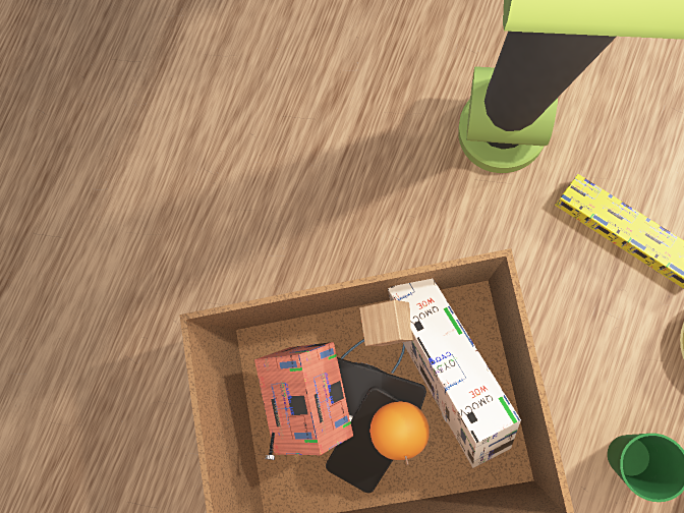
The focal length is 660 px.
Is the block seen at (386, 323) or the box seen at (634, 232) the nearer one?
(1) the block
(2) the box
1
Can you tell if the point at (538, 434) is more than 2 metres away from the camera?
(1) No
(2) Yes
1
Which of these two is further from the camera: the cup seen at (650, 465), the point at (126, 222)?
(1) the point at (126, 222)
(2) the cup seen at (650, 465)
1
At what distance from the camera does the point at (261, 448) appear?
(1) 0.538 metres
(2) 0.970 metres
2
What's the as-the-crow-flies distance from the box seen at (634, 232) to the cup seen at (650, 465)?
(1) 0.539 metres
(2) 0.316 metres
2
